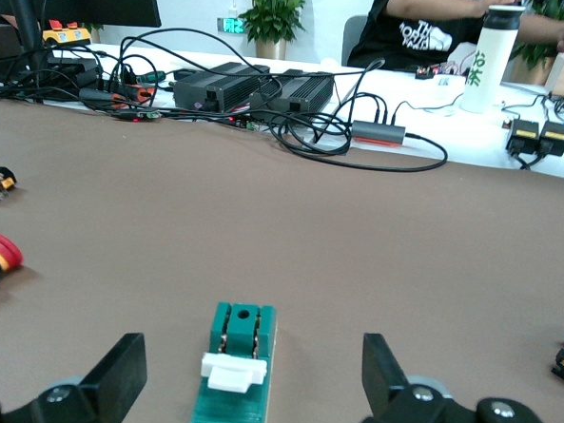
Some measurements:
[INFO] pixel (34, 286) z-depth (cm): 34.8
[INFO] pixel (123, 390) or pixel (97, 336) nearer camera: pixel (123, 390)
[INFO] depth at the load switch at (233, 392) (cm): 23.1
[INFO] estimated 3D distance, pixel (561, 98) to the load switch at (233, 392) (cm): 114.1
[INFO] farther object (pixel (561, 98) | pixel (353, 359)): pixel (561, 98)
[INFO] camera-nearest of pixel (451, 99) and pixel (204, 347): pixel (204, 347)
